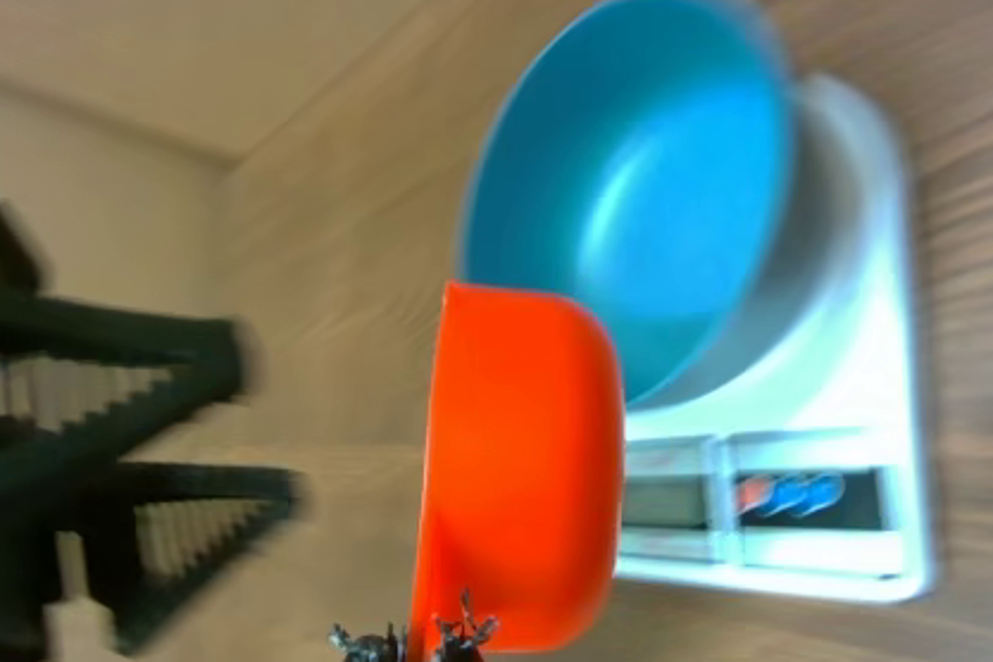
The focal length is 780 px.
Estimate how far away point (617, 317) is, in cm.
35.8
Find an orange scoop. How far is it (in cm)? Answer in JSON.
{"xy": [544, 470], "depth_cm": 10.7}
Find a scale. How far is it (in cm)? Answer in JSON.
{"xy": [777, 503], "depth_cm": 30.7}
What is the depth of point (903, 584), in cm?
26.8
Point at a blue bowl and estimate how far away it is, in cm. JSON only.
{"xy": [627, 198], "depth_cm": 36.2}
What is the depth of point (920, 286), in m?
0.290
